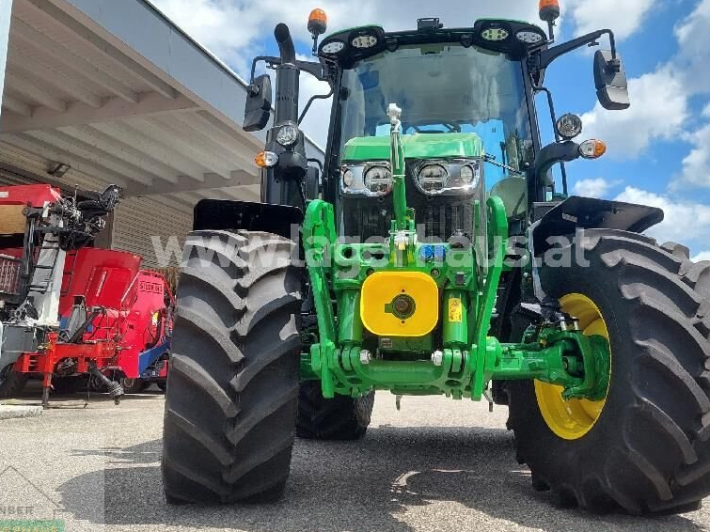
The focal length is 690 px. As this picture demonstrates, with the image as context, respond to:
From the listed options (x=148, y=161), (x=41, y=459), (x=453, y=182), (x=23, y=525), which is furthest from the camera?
(x=148, y=161)

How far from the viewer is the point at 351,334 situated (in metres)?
3.06

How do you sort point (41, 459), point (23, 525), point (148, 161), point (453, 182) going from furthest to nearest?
1. point (148, 161)
2. point (41, 459)
3. point (453, 182)
4. point (23, 525)

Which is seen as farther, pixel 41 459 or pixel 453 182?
pixel 41 459

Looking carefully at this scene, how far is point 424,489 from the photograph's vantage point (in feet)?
12.4

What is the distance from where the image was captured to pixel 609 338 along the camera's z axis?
3.10m

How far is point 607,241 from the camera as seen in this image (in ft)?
10.7

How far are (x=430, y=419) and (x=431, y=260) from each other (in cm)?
509

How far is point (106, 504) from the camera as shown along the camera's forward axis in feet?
10.5

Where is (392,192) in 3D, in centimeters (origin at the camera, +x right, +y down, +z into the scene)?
(20, -39, 361)

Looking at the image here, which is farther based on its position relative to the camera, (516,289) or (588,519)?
(516,289)

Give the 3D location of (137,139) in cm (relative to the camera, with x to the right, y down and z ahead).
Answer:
(-471, -275, 1495)

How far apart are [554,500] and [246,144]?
41.9 ft

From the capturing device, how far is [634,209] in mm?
3741

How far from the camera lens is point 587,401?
359 cm

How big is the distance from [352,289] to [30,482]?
204 centimetres

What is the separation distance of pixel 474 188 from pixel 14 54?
33.5 ft

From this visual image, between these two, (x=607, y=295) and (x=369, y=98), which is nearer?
(x=607, y=295)

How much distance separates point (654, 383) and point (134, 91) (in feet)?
38.9

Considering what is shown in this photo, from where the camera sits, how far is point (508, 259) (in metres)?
4.00

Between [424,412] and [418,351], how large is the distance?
589 cm

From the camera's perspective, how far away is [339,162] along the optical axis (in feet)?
15.4

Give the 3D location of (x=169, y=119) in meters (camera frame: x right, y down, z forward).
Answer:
(-3.72, -2.94, 13.82)
